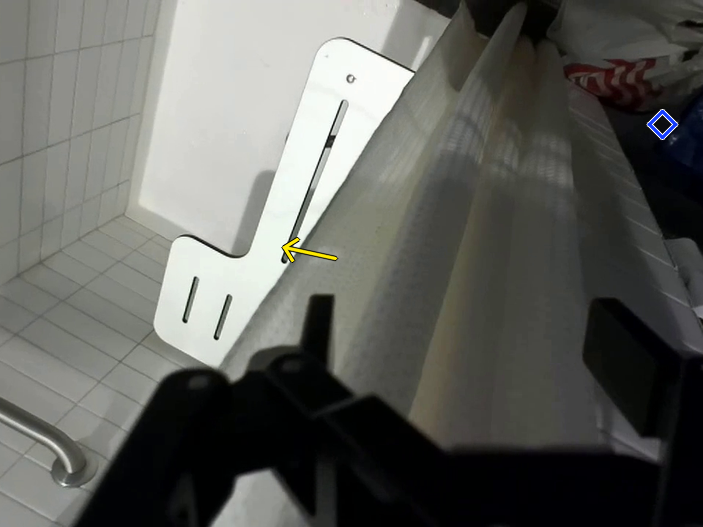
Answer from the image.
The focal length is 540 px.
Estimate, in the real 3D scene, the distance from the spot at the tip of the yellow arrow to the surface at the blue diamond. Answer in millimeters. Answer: About 942 mm.
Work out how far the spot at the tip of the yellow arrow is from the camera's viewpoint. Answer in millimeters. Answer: About 1154 mm.
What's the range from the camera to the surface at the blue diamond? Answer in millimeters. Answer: About 1267 mm.
